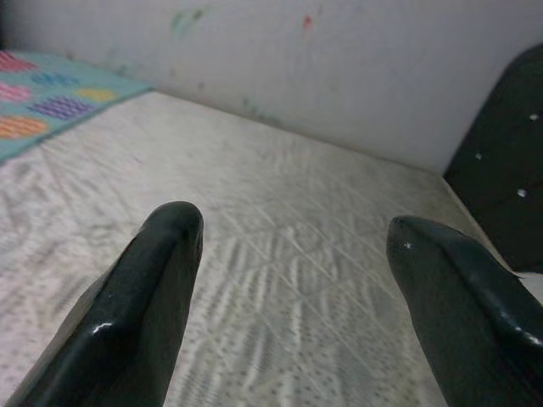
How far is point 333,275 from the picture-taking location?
2.342 feet

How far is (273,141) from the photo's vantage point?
1221mm

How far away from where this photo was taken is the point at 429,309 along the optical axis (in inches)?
3.19

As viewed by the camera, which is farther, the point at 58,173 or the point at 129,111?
the point at 129,111

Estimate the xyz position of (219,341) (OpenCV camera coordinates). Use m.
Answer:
(-0.085, 0.206, 0.516)

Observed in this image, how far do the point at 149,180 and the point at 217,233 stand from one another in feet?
0.777

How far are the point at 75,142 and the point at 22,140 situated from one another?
0.357 feet

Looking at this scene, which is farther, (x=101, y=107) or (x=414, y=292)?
(x=101, y=107)

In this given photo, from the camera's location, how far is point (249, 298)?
59.9 cm

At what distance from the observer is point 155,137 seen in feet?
3.317

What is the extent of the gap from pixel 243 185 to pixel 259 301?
38.8 centimetres

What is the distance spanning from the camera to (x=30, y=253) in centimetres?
56.4

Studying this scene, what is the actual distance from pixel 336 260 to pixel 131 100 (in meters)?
0.905

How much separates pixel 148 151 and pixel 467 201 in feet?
3.352

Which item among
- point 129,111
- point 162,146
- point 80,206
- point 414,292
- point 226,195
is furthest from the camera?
point 129,111

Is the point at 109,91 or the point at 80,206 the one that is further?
the point at 109,91

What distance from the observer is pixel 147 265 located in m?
0.068

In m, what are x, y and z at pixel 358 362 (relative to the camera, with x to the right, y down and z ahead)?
(0.130, 0.254, 0.552)

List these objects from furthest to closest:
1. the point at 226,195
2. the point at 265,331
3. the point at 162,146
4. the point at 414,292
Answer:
the point at 162,146 > the point at 226,195 > the point at 265,331 > the point at 414,292

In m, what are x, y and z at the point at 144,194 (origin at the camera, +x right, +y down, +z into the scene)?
(-0.293, -0.019, 0.771)

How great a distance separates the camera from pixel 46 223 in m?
0.626

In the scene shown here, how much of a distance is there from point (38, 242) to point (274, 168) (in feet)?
2.074

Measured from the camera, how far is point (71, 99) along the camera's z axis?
106.3 centimetres
